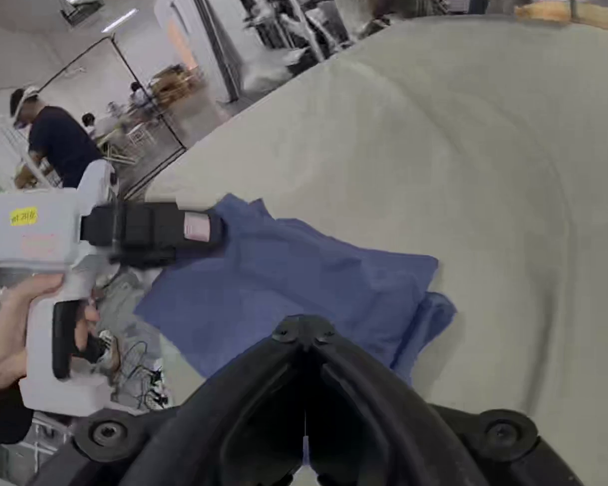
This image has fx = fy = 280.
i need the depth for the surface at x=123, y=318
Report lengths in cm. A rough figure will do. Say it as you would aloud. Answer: one hundred thirty-seven centimetres
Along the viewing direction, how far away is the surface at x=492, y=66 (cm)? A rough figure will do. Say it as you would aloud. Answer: thirty-six centimetres
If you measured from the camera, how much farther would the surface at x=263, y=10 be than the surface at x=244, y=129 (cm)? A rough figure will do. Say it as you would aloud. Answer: one hundred forty-two centimetres
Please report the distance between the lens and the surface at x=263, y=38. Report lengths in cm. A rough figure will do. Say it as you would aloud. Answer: two hundred eighty-six centimetres
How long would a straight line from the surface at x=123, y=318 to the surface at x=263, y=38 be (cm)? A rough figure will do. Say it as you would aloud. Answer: three hundred thirty-six centimetres
